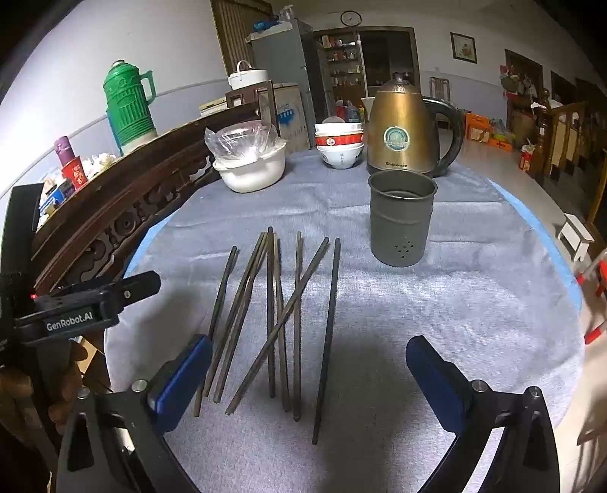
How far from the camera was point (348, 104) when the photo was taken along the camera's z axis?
334.3cm

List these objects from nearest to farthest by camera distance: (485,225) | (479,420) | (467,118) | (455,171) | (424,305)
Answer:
(479,420) < (424,305) < (485,225) < (455,171) < (467,118)

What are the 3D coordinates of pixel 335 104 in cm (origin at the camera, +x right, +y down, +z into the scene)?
(50.0, -285.7, 333.4)

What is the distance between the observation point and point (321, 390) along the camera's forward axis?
0.628 feet

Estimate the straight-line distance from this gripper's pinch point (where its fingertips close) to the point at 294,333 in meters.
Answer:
0.12

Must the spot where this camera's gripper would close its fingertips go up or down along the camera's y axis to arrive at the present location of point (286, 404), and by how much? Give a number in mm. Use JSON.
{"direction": "down", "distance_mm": 87}

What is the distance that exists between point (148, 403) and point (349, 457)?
0.17m

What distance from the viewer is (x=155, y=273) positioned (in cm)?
15.7

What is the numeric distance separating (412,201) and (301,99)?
9.324 feet

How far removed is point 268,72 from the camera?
2.08 m

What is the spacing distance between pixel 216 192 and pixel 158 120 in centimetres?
141.1

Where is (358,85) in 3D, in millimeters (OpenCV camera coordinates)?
(975, -3437, 3327)

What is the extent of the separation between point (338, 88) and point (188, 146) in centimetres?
412.8

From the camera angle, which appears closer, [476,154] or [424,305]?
[424,305]

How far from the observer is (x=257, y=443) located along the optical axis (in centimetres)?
16.1

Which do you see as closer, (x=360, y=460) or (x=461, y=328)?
(x=360, y=460)

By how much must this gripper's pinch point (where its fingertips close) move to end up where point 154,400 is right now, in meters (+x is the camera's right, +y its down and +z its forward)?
(-0.052, 0.008, -0.072)

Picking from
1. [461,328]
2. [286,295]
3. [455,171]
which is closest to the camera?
[461,328]

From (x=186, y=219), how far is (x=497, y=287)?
0.59 m

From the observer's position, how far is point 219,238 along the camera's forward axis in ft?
1.30

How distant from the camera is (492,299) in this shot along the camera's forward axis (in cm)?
21.5

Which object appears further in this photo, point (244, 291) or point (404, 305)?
point (244, 291)

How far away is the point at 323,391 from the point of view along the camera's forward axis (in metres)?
0.19

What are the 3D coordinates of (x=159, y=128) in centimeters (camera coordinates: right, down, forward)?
(-109.6, -103.8, 125.3)

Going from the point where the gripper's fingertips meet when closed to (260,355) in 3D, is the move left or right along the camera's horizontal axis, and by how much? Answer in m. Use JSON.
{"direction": "left", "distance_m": 0.049}

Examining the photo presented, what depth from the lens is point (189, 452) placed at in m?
0.15

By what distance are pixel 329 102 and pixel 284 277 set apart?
147.00 inches
